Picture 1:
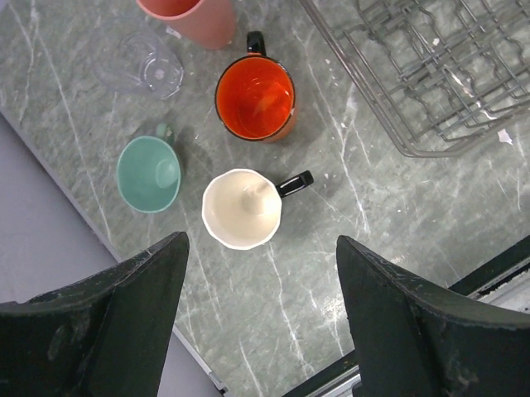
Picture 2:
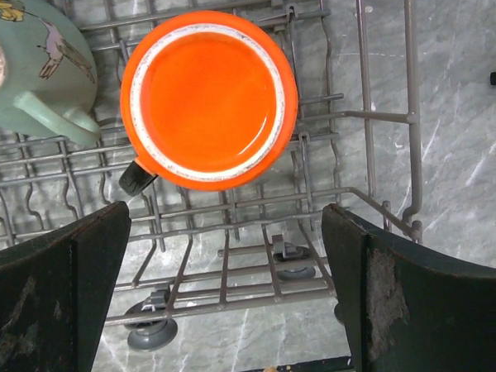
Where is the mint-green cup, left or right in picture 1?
Left
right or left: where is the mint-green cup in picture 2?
Left
